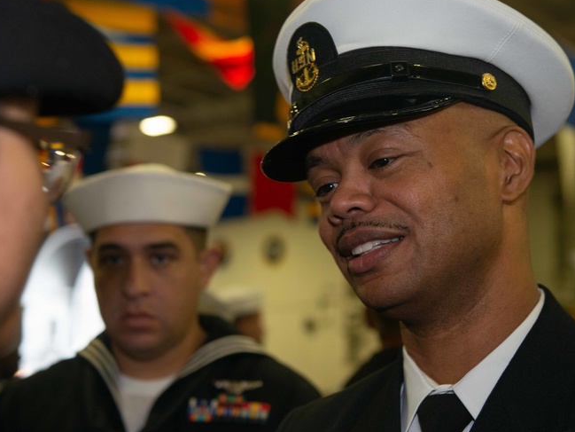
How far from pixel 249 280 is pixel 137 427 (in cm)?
1146

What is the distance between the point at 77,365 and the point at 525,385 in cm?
179

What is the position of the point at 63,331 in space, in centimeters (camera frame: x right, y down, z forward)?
(-124, 64, 422)

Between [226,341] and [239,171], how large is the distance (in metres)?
4.69

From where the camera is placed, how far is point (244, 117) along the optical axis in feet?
38.1

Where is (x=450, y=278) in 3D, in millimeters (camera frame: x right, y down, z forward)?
(300, 115, 1448)

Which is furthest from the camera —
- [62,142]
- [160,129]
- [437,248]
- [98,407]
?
[160,129]

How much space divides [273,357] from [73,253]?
183cm

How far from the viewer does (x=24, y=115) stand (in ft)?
2.72

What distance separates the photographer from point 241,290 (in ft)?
19.2

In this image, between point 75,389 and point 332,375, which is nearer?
point 75,389

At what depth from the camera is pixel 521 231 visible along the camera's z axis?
1.57 metres

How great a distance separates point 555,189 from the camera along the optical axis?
1406cm

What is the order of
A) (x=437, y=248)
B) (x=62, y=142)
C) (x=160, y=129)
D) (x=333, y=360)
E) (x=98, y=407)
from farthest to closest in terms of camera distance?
(x=333, y=360), (x=160, y=129), (x=98, y=407), (x=437, y=248), (x=62, y=142)

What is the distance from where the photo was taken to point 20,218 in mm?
816

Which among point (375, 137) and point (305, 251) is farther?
point (305, 251)

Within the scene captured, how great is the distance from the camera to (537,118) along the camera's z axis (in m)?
1.68

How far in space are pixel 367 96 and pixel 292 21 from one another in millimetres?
327

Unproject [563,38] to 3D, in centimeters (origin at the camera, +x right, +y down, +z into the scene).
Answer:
(294, -189, 850)

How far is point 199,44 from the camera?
20.2 feet

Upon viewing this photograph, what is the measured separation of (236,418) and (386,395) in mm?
952

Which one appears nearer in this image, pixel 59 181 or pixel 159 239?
pixel 59 181

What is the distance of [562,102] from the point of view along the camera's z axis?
1.65 m
